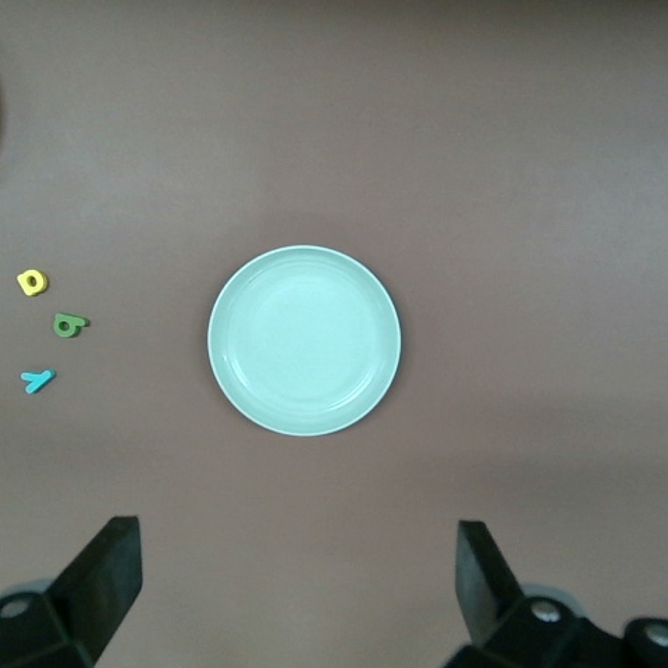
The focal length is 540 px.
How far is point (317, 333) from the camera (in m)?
0.576
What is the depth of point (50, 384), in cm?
58.9
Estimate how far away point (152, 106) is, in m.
0.552
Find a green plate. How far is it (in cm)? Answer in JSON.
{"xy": [304, 341], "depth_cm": 57.7}
